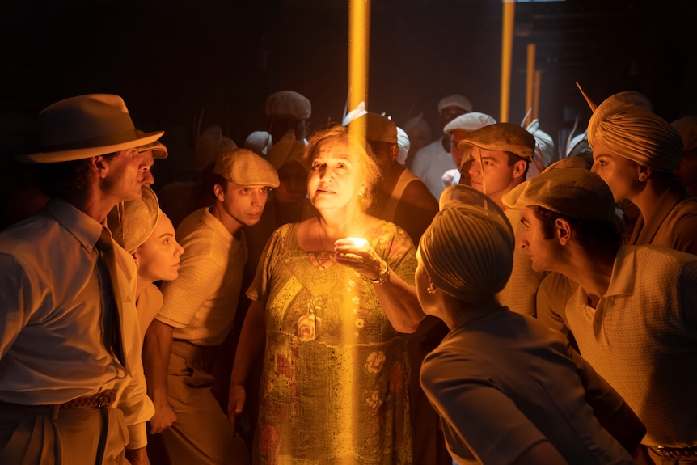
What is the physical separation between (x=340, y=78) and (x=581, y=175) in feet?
25.3

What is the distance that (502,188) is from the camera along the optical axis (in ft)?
14.0

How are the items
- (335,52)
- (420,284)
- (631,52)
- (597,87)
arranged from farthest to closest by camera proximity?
(597,87), (631,52), (335,52), (420,284)

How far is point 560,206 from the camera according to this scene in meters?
2.80

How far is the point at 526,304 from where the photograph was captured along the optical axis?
392 centimetres

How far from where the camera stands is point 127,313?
3111 mm

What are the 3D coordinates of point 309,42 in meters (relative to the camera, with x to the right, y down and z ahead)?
(-0.53, -2.57, 10.21)

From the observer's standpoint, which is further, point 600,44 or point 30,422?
point 600,44

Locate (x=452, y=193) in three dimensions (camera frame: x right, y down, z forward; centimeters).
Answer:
(34, -13, 250)

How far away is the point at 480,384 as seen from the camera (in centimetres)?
202

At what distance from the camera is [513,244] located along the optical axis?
2.31 m

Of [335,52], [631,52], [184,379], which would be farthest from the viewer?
[631,52]

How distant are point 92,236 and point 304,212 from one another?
182 centimetres

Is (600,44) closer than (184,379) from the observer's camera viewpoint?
No

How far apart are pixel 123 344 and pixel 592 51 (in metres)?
15.7

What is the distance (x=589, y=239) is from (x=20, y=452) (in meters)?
2.19

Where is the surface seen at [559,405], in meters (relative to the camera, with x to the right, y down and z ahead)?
(0.58, 0.48, 2.08)

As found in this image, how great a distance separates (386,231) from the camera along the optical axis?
144 inches

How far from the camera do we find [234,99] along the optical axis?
9430 mm

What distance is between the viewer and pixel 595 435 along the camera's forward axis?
6.87ft

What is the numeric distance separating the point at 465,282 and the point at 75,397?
155cm

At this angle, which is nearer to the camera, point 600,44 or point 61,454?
point 61,454

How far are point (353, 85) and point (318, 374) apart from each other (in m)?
6.91
